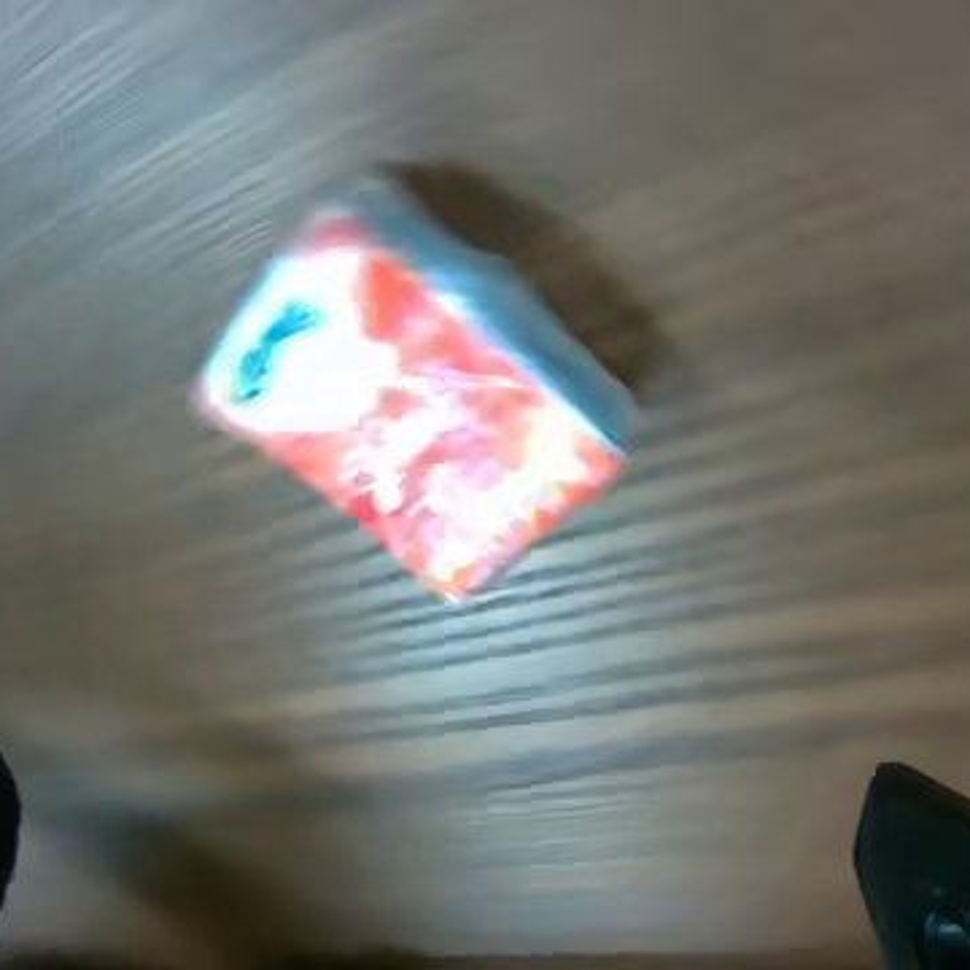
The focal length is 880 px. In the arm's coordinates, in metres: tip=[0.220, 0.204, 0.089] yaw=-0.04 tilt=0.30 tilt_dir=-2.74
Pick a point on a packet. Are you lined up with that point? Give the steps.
Packet: at (413, 405)
Spot straight below the gripper: (547, 485)
Gap right in the image ≈ -0.024 m
Gap up in the image ≈ 0.012 m
Image right, in the arm's axes = (cos(yaw), sin(yaw)) = (cos(-0.04), sin(-0.04)) = (0.999, -0.040)
Image up, in the arm's axes = (-sin(yaw), cos(yaw)) = (0.040, 0.999)
Move = gap right · image right + gap up · image up = -0.024 · (0.999, -0.040) + 0.012 · (0.040, 0.999) = (-0.023, 0.013) m
Target = tip + move = (0.220, 0.204) + (-0.023, 0.013) = (0.197, 0.217) m
Length of the move = √((-0.023)² + 0.013²) = 0.026 m
Lined up (within 0.02 m)? 0.026 ≥ 0.02, so no
